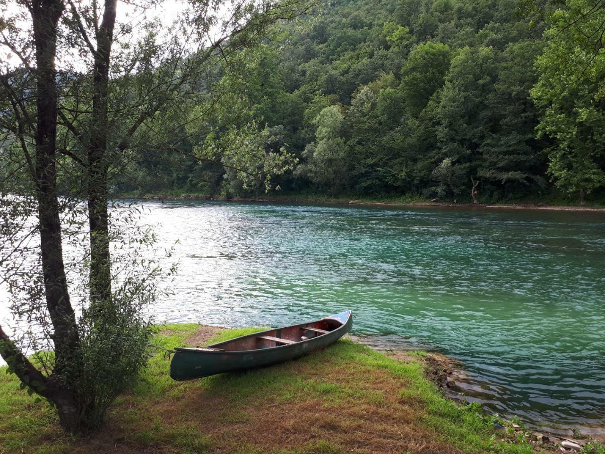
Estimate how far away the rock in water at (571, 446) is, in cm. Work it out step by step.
Edges: (560, 444), (582, 447)
Physical span ≈ 29.1 cm
Apparent span = √((582 - 560)² + (447 - 444)²) = 22 px
Focal length ≈ 430 px
Depth = focal length · physical span / apparent span = 430 · 29.1 / 22 = 568.8 cm
